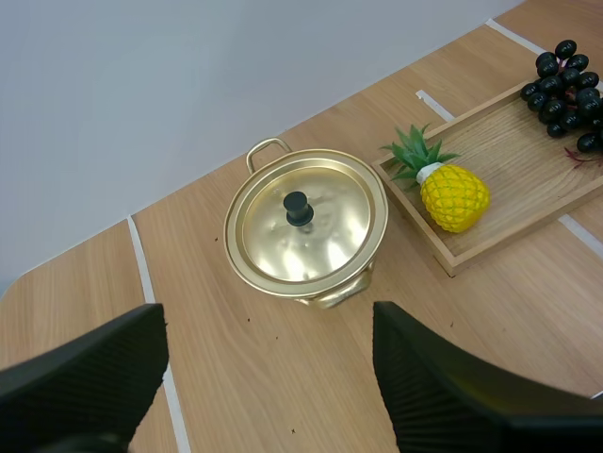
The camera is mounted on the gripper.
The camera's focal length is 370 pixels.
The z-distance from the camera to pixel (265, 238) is 367 mm.
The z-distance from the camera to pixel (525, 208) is 382 mm.
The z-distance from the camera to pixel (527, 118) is 438 mm.
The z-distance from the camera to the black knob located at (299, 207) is 343 mm.
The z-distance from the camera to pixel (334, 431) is 329 mm.
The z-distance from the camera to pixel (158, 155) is 481 mm.
